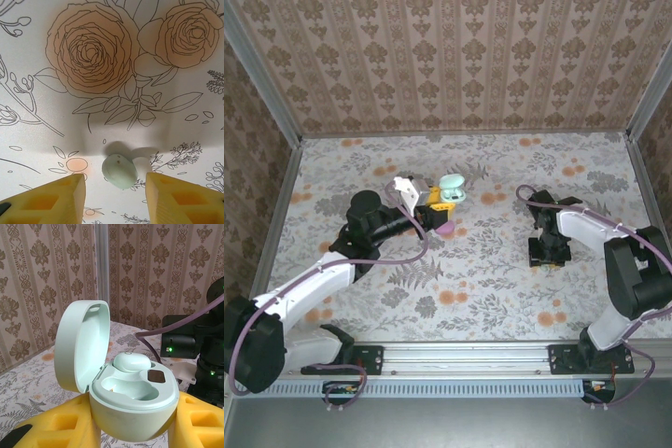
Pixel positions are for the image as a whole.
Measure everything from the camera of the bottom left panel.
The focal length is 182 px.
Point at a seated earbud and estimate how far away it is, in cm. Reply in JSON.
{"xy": [132, 362], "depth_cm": 9.5}
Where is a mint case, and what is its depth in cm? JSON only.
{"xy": [133, 408], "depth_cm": 6.4}
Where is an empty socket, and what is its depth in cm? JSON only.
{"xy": [128, 389], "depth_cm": 8.3}
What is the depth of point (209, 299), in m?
0.278
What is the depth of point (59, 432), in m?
0.065
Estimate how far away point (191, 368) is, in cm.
36.2
